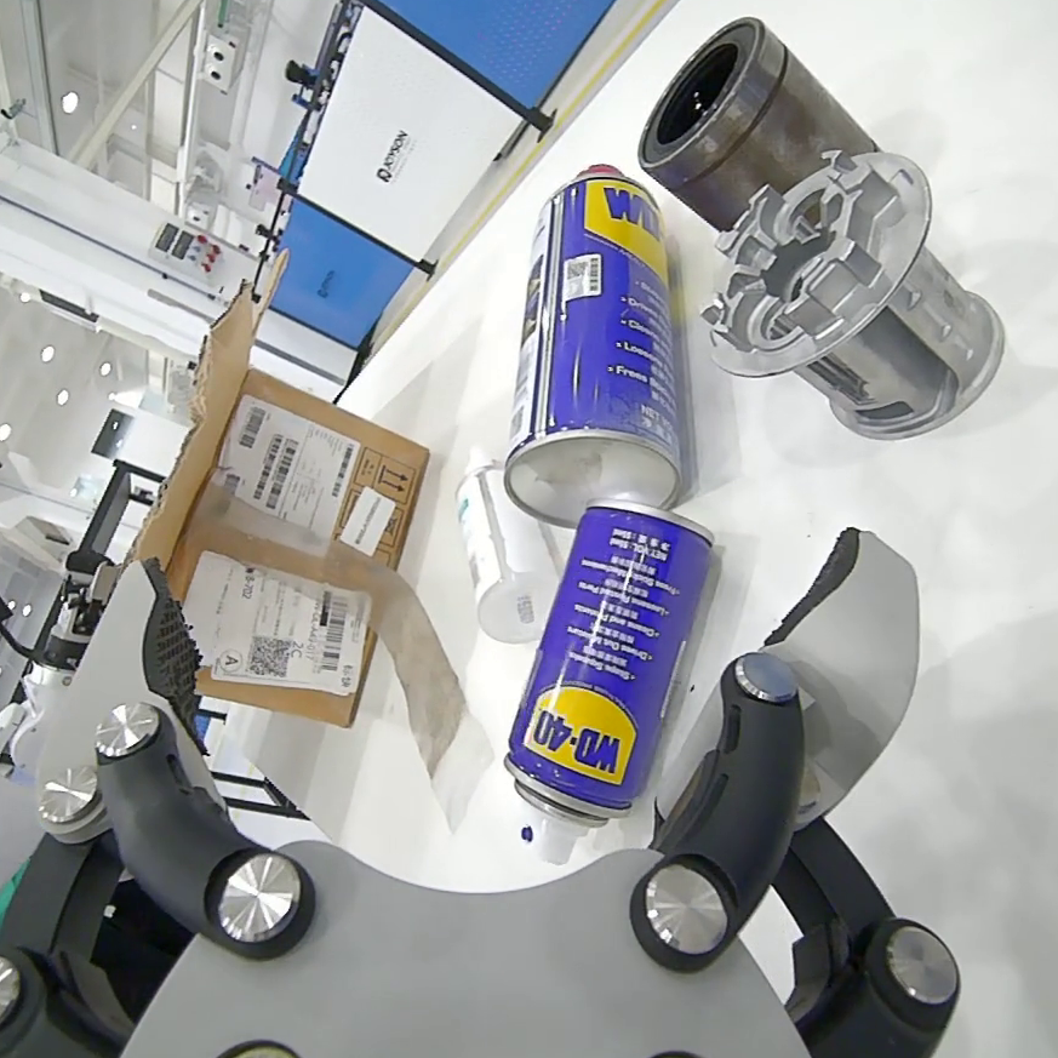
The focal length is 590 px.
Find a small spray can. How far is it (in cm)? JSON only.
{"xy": [606, 650], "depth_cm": 17.9}
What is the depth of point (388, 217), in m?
3.68
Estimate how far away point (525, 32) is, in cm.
252.7
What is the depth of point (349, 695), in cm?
44.0
